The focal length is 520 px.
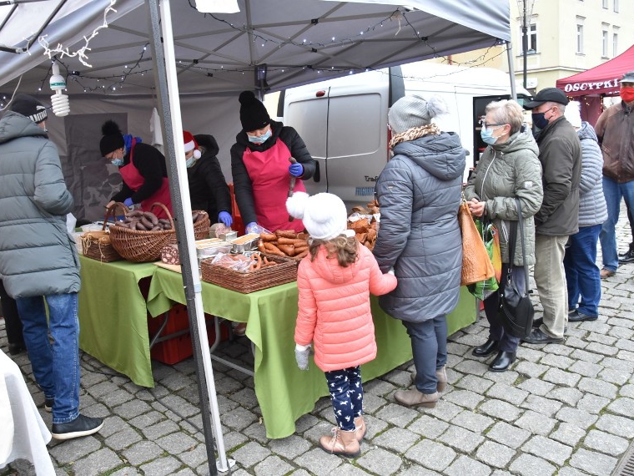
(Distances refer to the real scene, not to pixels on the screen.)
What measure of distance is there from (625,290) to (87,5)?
17.2 ft

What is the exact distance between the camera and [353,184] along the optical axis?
5.92 meters

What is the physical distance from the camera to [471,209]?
345 centimetres

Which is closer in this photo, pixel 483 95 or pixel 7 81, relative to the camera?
pixel 7 81

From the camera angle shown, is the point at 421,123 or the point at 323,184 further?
the point at 323,184

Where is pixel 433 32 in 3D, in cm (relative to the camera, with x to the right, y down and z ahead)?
(103, -182, 467)

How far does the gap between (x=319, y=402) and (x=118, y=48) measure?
3.29 meters

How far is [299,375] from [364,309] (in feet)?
2.03

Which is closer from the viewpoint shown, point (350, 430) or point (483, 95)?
point (350, 430)

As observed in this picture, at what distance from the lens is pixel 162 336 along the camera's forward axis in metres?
3.86

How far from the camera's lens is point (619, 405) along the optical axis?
3.18 meters

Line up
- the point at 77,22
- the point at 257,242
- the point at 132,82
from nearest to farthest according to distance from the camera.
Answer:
the point at 77,22
the point at 257,242
the point at 132,82

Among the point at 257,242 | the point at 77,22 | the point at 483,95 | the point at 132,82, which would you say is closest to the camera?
the point at 77,22

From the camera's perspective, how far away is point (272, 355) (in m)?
2.80

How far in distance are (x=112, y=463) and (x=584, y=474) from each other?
2.42 metres

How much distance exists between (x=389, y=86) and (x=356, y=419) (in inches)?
152

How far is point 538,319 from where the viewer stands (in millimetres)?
4442

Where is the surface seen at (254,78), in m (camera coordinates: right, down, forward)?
(-0.75, -1.90, 6.24)

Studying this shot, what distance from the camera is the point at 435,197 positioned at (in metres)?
2.94

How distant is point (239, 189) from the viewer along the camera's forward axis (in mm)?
4292

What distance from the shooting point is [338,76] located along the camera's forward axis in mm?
5854

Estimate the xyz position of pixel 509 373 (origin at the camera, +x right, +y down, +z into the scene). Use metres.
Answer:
(1.33, 0.94, 3.65)

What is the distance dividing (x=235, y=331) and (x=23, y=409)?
2170mm
